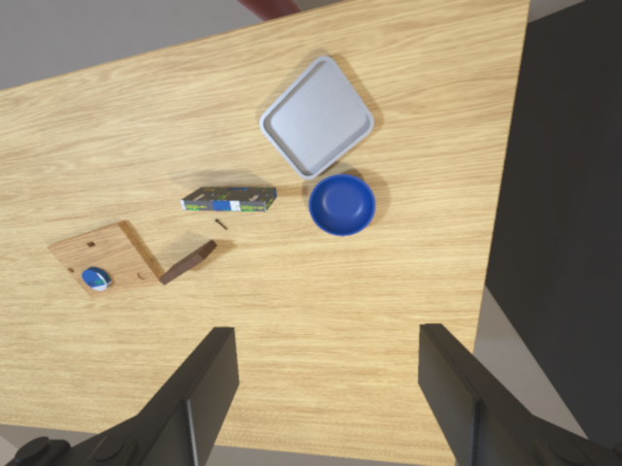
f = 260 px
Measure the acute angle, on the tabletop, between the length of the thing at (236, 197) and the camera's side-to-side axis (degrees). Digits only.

2

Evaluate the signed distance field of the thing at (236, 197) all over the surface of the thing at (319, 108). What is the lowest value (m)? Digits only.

0.039

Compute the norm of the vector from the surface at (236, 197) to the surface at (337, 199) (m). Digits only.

0.127

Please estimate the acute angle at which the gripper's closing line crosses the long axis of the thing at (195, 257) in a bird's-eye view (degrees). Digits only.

33

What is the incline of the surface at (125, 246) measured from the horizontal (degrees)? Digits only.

1

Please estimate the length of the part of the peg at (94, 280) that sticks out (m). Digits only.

0.011

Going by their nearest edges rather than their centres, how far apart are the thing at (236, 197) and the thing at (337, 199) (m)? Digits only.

0.047

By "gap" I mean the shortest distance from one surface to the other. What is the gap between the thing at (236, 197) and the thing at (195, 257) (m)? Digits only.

0.070

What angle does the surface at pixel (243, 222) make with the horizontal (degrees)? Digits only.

0

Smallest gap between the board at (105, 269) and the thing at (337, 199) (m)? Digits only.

0.296

